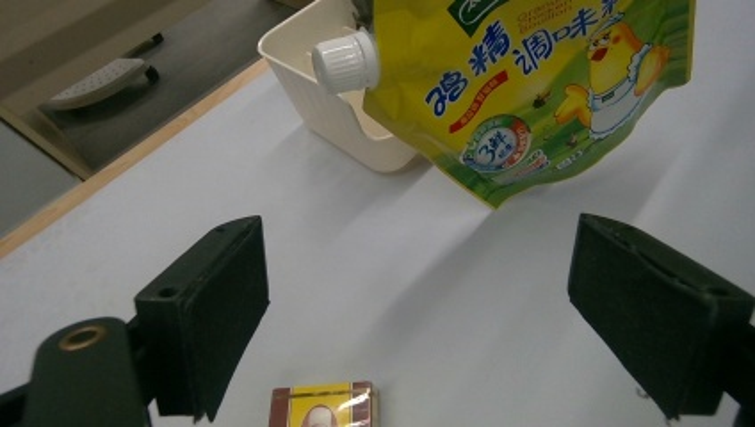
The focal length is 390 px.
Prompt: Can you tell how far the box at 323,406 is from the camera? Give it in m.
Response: About 0.21 metres from the camera.

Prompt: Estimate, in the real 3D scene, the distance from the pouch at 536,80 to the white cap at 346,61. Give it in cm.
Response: That's roughly 9 centimetres.

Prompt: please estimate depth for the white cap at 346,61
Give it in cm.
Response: Roughly 14 centimetres.

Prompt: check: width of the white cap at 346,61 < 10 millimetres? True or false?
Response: False.

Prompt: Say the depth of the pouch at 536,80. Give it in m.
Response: The camera is 0.18 metres from the pouch at 536,80.

